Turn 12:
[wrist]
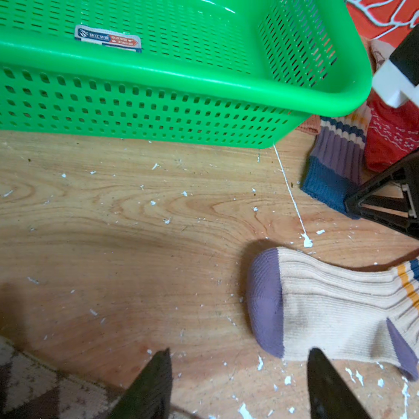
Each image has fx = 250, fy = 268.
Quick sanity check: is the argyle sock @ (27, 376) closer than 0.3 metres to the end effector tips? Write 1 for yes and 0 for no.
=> 1
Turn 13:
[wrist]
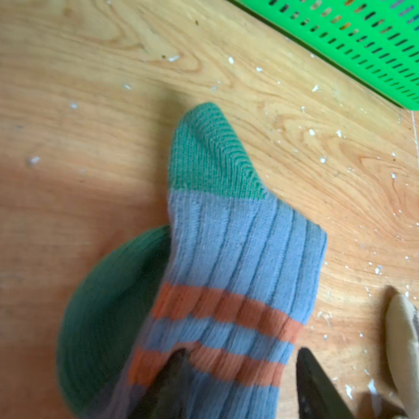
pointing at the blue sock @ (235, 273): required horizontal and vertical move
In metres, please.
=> Left: 0.00 metres, then up: 0.03 metres
